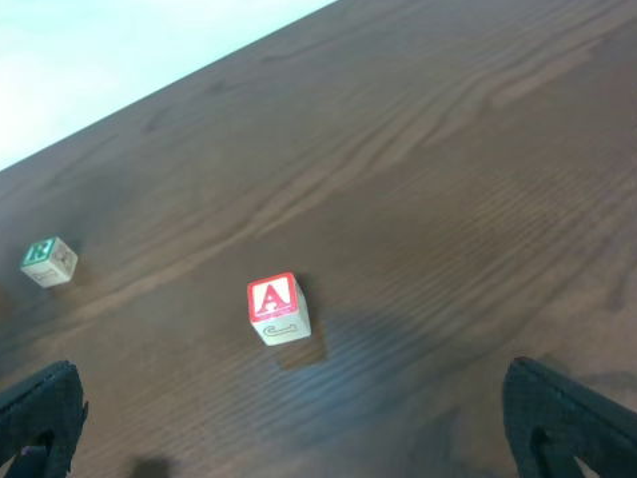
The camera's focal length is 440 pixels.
lateral delta fingertips to the cube at pixel column 277, row 298
Use centimeters. Return JSON. Positive means right.
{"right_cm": -0.6}

What is the remaining forward travel for the fingers to reach the cube at pixel column 277, row 298 in centimeters? Return JSON.
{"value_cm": 14.9}

